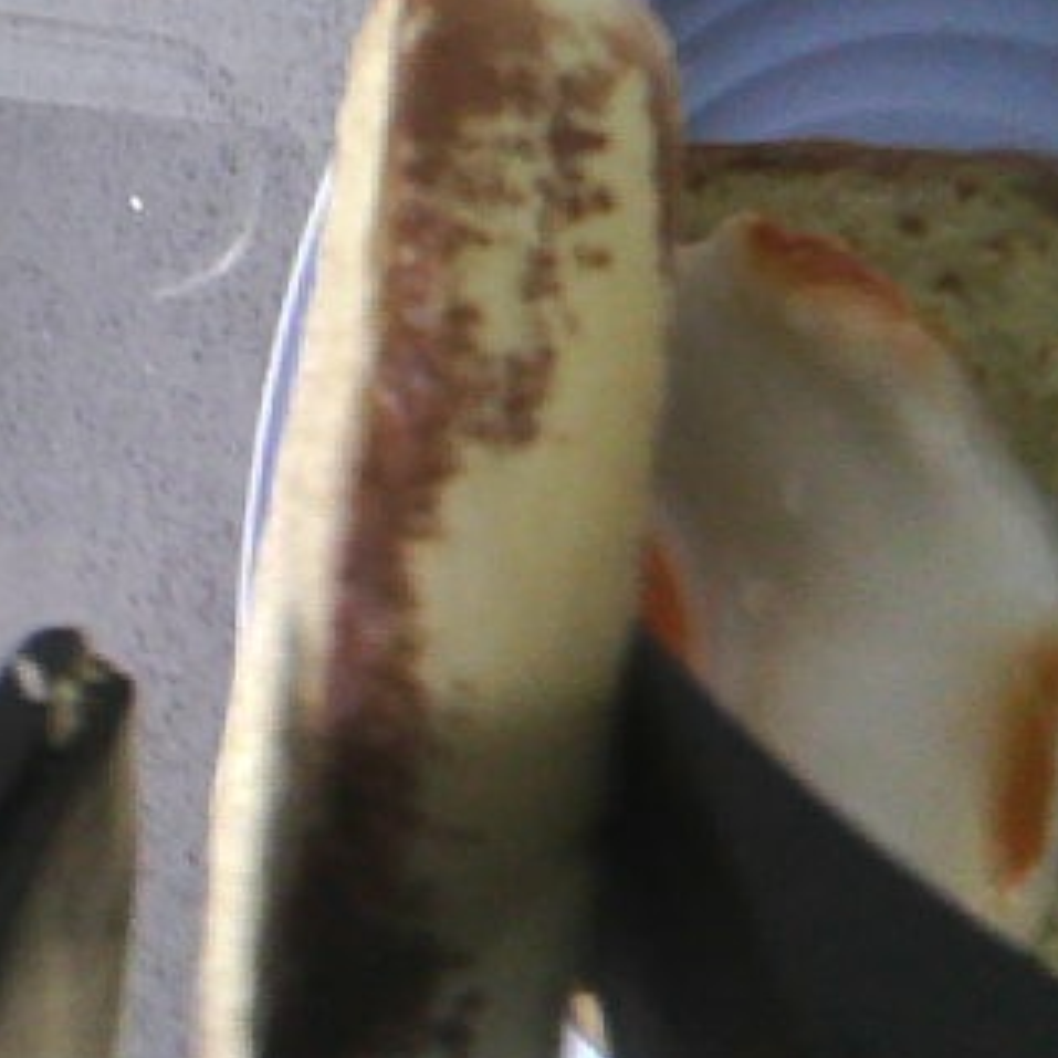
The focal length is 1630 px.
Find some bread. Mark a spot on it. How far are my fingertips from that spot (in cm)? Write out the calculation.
Where the fingertips would meet: pixel (340, 744), depth: about 11.7 cm
Bread: pixel (446, 598), depth: about 9.2 cm
Ahead = object depth - fingertip depth = 9.2 - 11.7 = -2.5 cm
Right of the fingertips: about 0.5 cm
Down from the fingertips: about -1.5 cm
Total distance = sqrt(ahead^2 + right^2 + down^2) = sqrt((-2.5)^2 + 0.5^2 + (-1.5)^2) = 3.0 cm
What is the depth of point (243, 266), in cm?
37.6
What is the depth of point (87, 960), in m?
0.103
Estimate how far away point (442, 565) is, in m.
0.092
